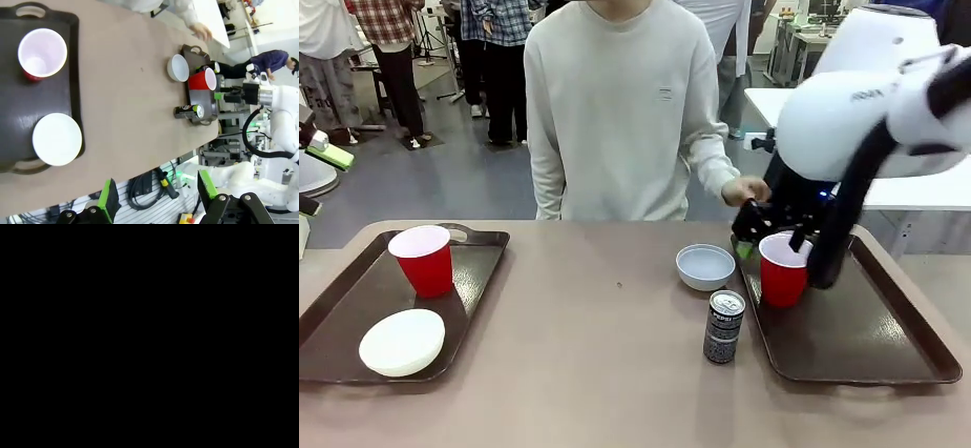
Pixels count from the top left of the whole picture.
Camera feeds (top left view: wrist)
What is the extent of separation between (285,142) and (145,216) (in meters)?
0.79

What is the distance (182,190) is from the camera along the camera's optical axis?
43.22 inches

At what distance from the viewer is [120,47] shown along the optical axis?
0.55 metres

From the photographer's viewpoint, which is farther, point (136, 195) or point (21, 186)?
point (136, 195)

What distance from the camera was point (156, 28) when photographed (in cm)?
71.6

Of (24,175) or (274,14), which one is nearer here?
(24,175)

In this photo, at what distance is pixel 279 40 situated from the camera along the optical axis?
3.13 meters

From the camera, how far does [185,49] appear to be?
34.54 inches

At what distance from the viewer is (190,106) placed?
72.9 cm

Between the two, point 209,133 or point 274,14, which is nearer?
point 209,133

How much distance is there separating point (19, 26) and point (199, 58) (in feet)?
3.12

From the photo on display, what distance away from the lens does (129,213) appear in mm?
764

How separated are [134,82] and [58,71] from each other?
0.940 ft

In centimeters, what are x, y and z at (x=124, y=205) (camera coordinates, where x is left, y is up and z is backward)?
(10.7, -43.5, -74.1)

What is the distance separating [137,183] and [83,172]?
1.298 feet

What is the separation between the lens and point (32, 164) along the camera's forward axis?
0.33m

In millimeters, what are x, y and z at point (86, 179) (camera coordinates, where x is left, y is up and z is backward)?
(171, -184, -444)
